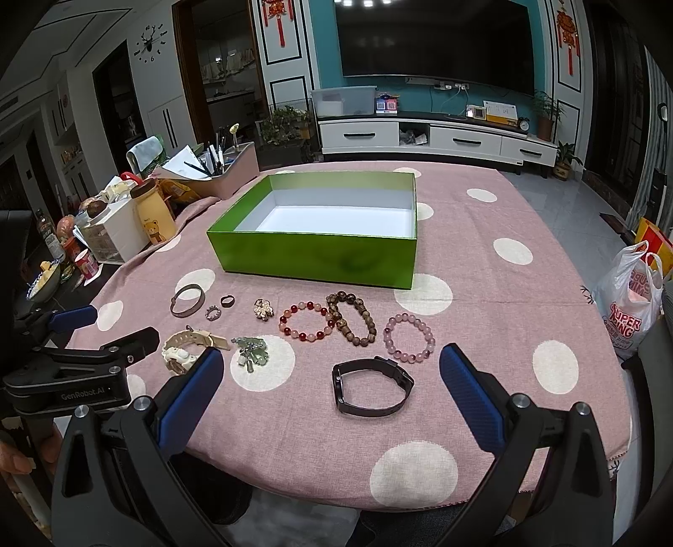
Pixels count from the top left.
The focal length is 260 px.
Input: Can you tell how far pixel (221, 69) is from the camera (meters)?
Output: around 2.879 m
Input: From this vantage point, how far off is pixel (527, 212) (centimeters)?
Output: around 41.9 cm
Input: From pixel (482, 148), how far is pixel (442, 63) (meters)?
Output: around 0.764 m
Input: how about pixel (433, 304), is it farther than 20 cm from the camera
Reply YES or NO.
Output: YES
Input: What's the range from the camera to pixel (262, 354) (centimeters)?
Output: around 25.9 cm
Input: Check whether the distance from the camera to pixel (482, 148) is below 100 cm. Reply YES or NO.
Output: NO
